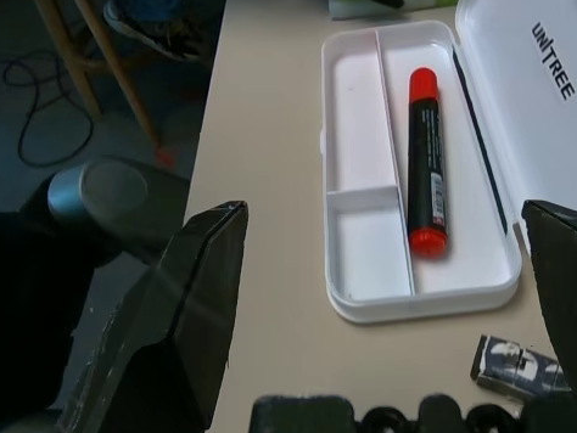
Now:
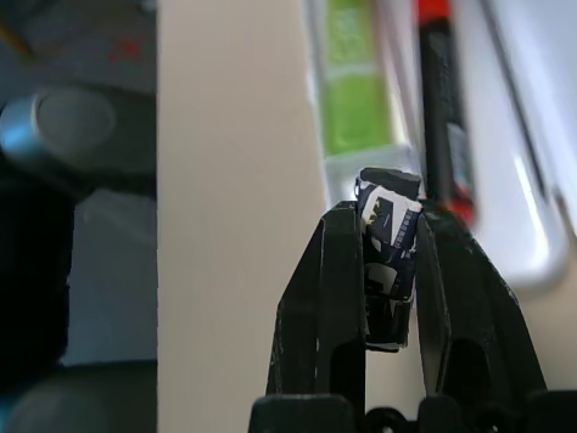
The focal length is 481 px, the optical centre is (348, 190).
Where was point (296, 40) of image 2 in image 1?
[315, 113]
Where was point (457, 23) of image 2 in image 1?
[443, 106]
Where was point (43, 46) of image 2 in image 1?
[86, 149]
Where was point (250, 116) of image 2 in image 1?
[271, 165]
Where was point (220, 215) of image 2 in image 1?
hidden
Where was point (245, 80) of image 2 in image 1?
[271, 139]
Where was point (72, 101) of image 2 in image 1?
[116, 172]
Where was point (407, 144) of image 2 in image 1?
[396, 186]
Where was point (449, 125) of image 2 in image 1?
[432, 174]
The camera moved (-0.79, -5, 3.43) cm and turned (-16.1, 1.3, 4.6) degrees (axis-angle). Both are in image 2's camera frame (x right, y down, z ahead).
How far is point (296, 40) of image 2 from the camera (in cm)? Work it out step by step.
Match in image 1: (315, 113)
Lens distortion: small
Corrected for the turn = (315, 113) rotated by (16.1, -1.3, -4.6) degrees = (288, -33)
Parallax in y = -33 - 40 = -73 px
Pixels from centre = -33 - 190 = -223 px
Depth = (focal length × move down - pixels from centre × move ahead) / parallax = (481 × (-5) - (-223) × 3.43) / (-73) = (-2405 - (-764.89)) / (-73) = -1640.11 / (-73) = 22.5 cm
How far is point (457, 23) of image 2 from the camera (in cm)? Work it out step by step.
Match in image 1: (443, 106)
Lens distortion: small
Corrected for the turn = (443, 106) rotated by (16.1, -1.3, -4.6) degrees = (427, -52)
Parallax in y = -52 - 23 = -75 px
Pixels from centre = -52 - 190 = -242 px
Depth = (focal length × move down - pixels from centre × move ahead) / parallax = (481 × (-5) - (-242) × 3.43) / (-75) = (-2405 - (-830.06)) / (-75) = -1574.94 / (-75) = 21.0 cm
